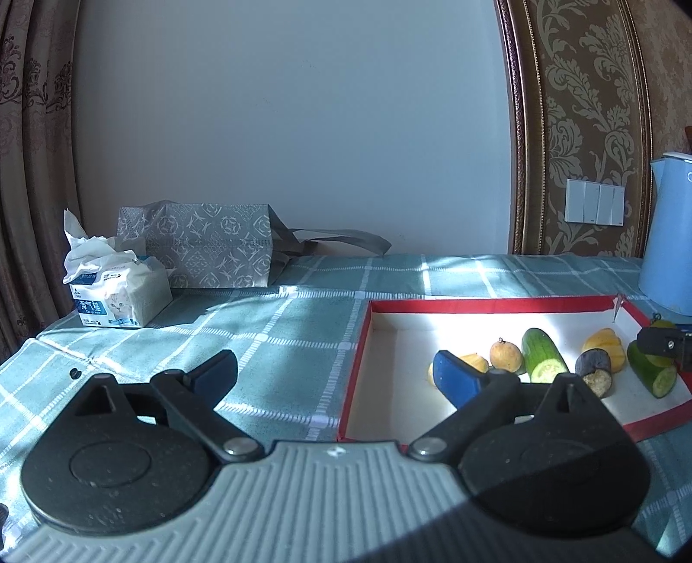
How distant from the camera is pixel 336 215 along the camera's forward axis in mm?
708

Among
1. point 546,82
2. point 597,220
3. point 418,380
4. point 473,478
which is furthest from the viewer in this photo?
point 597,220

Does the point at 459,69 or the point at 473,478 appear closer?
the point at 473,478

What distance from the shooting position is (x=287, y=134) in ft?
2.18

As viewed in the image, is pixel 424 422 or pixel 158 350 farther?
pixel 158 350

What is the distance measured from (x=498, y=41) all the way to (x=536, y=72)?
0.12 m

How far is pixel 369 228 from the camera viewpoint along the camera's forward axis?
704 millimetres

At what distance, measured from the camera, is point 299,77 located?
61.5cm

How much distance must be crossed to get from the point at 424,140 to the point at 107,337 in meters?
0.66

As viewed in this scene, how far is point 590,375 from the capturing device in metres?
0.18

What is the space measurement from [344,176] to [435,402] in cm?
54.8

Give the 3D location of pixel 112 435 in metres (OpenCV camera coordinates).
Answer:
(-0.052, 0.037, 0.054)

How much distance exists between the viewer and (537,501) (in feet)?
0.12

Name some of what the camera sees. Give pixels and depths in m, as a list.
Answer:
- tissue pack (116, 290): 0.341 m
- grey patterned bag (207, 251): 0.455 m

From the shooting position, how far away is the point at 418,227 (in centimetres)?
68.1

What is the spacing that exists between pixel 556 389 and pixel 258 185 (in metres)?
0.73

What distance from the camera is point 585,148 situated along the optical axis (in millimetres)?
479

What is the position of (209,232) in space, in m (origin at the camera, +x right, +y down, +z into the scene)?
(-0.187, -0.062, 0.449)
